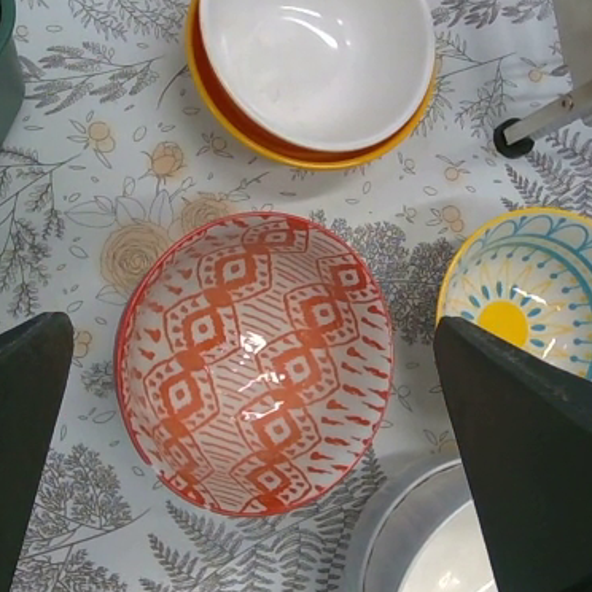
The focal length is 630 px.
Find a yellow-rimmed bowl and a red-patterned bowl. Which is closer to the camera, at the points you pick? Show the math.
Yellow-rimmed bowl: pixel (541, 276), depth ≈ 34.6 cm
Red-patterned bowl: pixel (255, 355), depth ≈ 28.9 cm
Compare the depths: 28.9 < 34.6
Closer to the camera: red-patterned bowl
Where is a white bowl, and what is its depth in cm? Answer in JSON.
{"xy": [314, 13], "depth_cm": 32.7}
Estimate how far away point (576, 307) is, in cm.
34.2
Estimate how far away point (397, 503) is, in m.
0.260
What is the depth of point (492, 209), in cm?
36.5
